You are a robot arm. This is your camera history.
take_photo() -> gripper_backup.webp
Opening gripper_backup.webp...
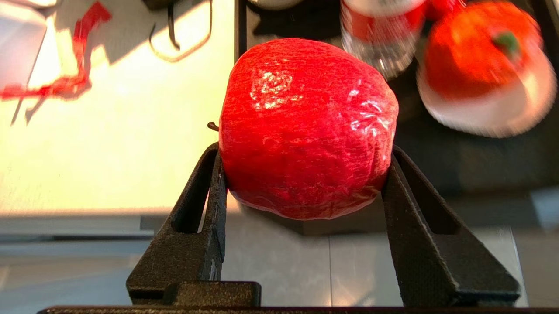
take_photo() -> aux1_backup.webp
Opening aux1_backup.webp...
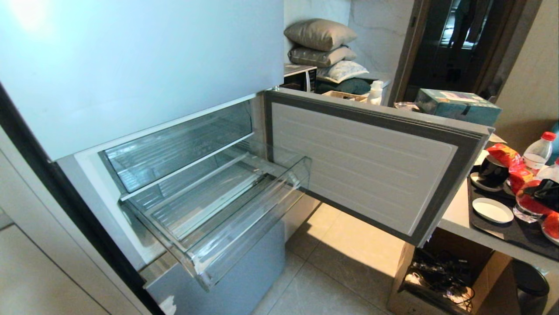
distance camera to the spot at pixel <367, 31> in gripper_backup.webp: 22.8 cm
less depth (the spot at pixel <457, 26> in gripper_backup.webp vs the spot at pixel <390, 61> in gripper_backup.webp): the spot at pixel <457, 26> in gripper_backup.webp
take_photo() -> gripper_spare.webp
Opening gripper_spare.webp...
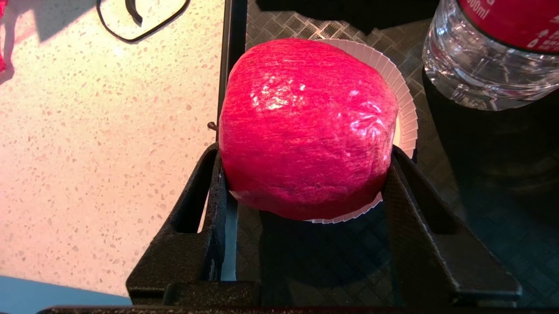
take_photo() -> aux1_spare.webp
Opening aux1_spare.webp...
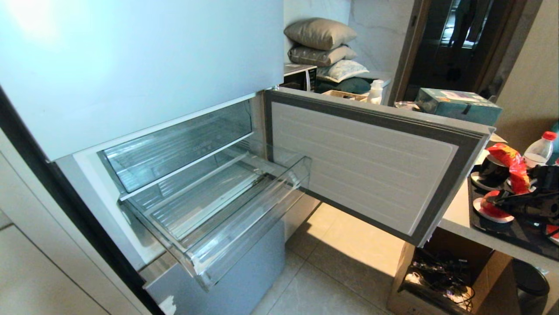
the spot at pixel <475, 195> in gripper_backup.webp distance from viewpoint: 25.2 cm
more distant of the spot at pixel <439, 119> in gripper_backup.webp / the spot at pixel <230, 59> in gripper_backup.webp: the spot at pixel <230, 59> in gripper_backup.webp
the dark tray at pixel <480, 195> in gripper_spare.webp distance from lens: 16.5 cm
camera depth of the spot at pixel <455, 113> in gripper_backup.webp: 25.7 cm
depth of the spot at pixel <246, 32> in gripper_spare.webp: 22.7 cm
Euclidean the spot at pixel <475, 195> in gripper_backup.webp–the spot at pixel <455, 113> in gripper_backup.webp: 7.8 cm
